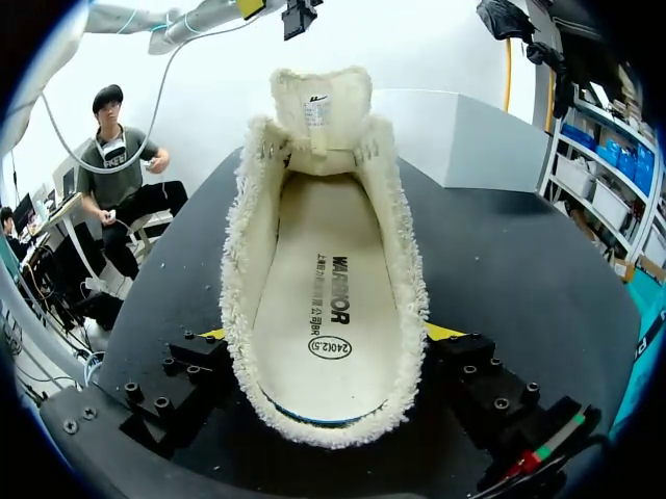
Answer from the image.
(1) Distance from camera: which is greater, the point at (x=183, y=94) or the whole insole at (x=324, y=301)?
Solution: the point at (x=183, y=94)
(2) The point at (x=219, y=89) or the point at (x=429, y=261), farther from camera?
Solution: the point at (x=219, y=89)
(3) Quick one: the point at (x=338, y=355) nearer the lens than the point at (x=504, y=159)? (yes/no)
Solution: yes
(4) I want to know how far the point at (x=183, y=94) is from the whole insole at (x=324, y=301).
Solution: 1717 mm
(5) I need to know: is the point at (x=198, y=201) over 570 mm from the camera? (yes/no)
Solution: no
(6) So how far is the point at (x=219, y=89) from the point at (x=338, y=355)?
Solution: 1617 mm
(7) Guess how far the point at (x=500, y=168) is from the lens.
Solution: 274 mm
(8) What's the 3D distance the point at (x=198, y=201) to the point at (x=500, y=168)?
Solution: 474 mm
